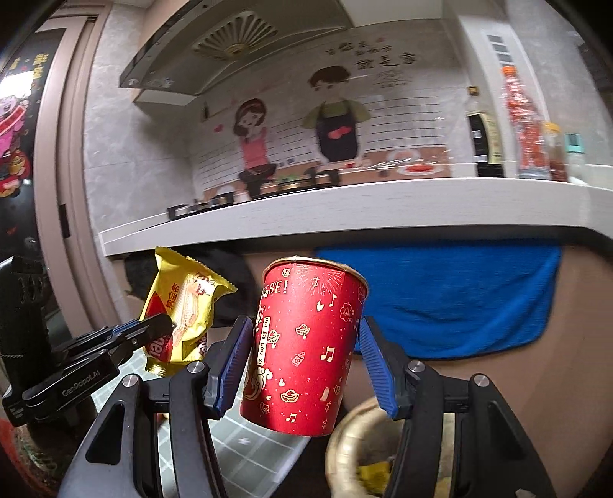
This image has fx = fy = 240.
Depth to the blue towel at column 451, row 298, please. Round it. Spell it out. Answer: Twenty-five centimetres.
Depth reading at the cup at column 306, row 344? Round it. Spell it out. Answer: Ten centimetres.
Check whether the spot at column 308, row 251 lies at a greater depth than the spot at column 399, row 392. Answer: Yes.
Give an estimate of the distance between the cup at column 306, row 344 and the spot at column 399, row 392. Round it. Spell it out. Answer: Five centimetres.
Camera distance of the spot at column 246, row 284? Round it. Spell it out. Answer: Thirty-eight centimetres.
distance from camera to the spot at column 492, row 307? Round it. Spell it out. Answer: Twenty-three centimetres.
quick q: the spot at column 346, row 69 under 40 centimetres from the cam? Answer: No.
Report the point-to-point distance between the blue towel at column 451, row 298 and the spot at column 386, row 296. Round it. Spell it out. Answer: Nine centimetres.
